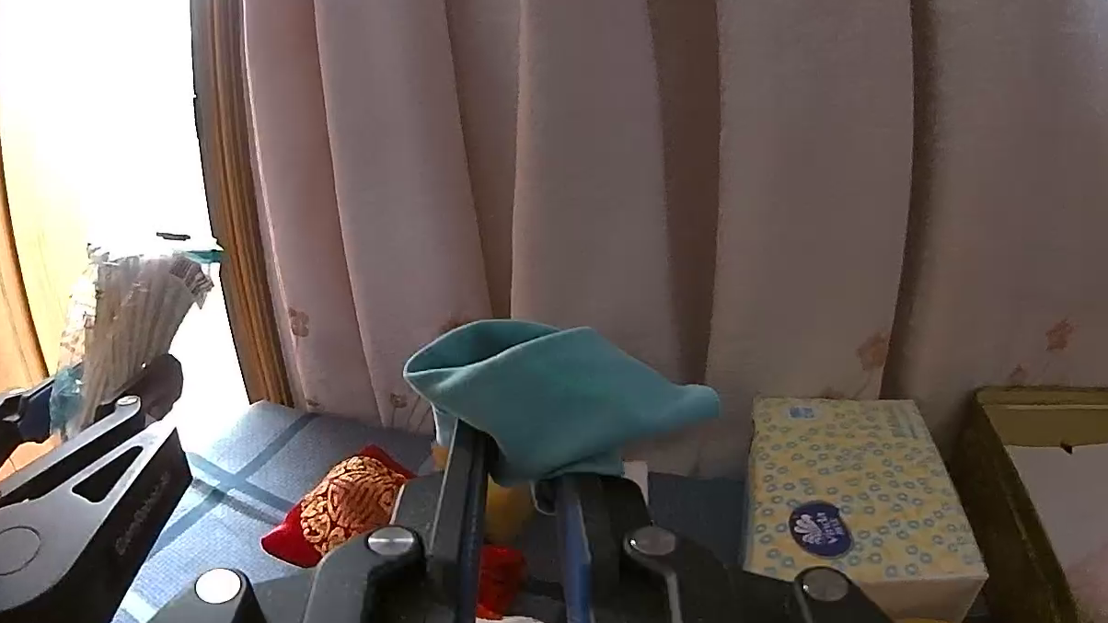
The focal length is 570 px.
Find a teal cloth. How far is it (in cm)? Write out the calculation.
Location: (560, 400)
Edge pixels: (556, 328), (569, 471)
Apparent size = sqrt((569 - 556)**2 + (471 - 328)**2) = 144 px
Actual size ~ 2.7 cm
Distance from the camera = focal length * actual size / apparent size = 570 * 2.7 / 144 = 10.7 cm
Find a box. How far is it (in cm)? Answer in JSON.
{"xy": [847, 479], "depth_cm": 18.6}
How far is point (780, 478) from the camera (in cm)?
19.7
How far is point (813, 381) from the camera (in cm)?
25.2
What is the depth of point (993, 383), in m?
0.225
